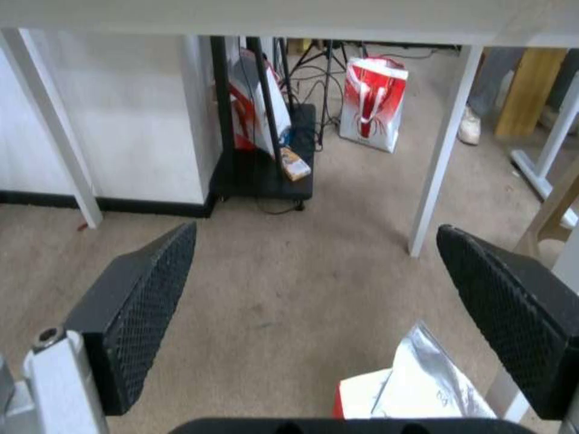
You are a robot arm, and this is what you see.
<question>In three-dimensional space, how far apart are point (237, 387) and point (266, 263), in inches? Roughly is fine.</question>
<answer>Somewhere around 13 inches.</answer>
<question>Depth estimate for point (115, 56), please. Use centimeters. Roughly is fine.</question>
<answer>Maybe 88 centimeters.</answer>
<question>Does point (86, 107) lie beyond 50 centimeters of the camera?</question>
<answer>yes</answer>
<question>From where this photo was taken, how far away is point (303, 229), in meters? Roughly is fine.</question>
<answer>1.13 meters, roughly.</answer>
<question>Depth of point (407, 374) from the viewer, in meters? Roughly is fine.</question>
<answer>Somewhere near 0.49 meters.</answer>
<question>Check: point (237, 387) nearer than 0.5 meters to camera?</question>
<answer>no</answer>
